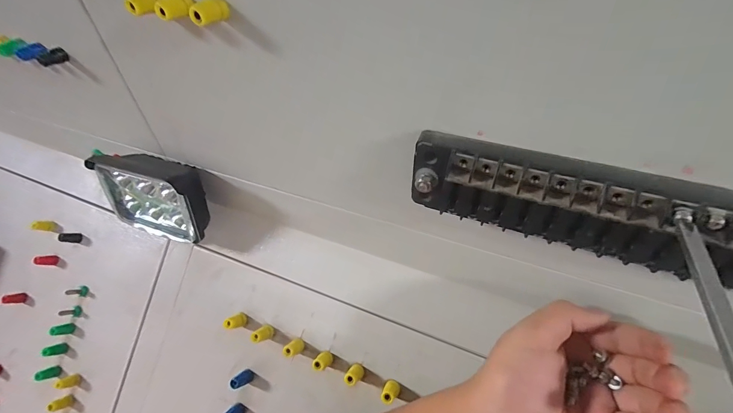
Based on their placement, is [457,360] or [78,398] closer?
[457,360]

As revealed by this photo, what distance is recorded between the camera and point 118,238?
16.06 inches

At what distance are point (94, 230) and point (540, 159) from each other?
50.0 centimetres

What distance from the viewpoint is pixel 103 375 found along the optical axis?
388 millimetres

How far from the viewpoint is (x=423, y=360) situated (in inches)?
11.25

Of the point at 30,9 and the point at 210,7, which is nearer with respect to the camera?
the point at 210,7

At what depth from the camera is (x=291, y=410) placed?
1.033 ft

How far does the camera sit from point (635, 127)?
0.983 feet

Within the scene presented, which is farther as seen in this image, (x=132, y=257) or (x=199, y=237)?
(x=132, y=257)

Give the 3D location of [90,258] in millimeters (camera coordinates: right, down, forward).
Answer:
(-339, 64, 416)

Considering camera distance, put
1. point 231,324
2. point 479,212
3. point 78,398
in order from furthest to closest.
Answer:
1. point 78,398
2. point 231,324
3. point 479,212

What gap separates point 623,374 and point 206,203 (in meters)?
0.369

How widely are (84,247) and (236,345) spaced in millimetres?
251

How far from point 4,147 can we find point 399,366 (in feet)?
2.690

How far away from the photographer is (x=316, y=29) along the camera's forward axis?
0.280m

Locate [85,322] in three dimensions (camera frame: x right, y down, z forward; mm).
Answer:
(-336, 138, 404)

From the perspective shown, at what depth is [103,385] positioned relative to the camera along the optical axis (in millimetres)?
384

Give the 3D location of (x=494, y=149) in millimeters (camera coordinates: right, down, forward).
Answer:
(68, -30, 180)

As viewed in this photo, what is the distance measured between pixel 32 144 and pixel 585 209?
3.052 ft

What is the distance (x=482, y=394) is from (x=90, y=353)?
0.444 metres

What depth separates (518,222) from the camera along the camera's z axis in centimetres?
23.7

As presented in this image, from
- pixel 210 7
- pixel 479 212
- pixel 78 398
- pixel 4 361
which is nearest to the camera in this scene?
pixel 210 7

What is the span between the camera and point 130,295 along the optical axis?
1.288ft
